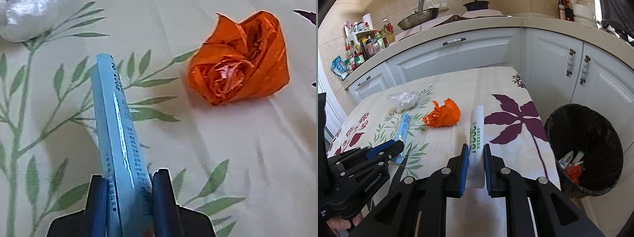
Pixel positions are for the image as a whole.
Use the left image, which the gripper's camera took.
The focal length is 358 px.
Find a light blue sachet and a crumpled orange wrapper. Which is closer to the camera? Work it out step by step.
Light blue sachet: at (117, 137), depth ≈ 13.6 cm
Crumpled orange wrapper: at (237, 59), depth ≈ 16.0 cm
Compare the depths: 13.6 < 16.0
Closer to the camera: light blue sachet
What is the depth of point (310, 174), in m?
0.149
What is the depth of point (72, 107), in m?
0.172
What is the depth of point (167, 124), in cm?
16.7
